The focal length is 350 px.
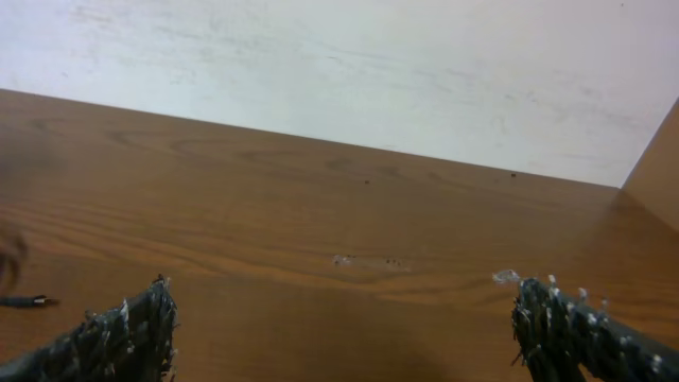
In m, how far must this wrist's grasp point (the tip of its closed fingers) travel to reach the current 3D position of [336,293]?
0.228

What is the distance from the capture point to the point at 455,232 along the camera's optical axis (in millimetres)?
428

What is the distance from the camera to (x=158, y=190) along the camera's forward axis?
40.5 cm

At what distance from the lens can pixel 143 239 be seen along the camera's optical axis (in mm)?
334

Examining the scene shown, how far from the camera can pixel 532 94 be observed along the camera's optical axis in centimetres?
55.4

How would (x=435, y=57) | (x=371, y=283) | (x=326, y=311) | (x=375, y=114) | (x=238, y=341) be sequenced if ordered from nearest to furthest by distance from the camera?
(x=238, y=341)
(x=326, y=311)
(x=371, y=283)
(x=435, y=57)
(x=375, y=114)

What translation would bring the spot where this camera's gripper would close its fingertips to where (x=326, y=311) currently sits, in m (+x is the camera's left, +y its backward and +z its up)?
(0.009, -0.201, -0.070)

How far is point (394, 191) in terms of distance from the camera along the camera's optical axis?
1.617 ft

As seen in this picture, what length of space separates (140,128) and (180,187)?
0.186 metres

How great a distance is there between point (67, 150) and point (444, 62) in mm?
547

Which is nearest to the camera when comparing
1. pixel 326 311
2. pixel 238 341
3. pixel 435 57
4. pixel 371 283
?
pixel 238 341

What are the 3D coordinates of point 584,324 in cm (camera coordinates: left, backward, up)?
(-4.9, -6.8, -2.7)

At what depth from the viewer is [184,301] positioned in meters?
0.281

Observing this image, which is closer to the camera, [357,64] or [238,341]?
[238,341]

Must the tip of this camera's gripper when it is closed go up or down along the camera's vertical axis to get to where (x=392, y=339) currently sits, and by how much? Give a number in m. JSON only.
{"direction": "down", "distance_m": 0.089}

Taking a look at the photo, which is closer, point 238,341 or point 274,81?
point 238,341

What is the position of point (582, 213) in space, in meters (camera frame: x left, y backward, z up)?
(-0.384, -0.531, -0.038)

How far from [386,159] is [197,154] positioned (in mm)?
297

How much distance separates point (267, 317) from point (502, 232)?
0.322 m

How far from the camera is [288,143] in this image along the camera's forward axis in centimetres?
57.2

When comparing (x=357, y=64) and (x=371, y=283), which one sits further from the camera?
(x=357, y=64)

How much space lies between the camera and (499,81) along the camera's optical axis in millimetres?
545

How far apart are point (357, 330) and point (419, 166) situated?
0.357 metres

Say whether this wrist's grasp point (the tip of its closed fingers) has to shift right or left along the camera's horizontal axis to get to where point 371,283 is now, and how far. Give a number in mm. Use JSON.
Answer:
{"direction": "right", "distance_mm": 34}

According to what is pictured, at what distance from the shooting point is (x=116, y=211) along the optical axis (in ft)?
1.183

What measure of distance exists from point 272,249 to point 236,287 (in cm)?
5.9

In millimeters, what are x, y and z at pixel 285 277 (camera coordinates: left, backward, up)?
(47, -322, -82)
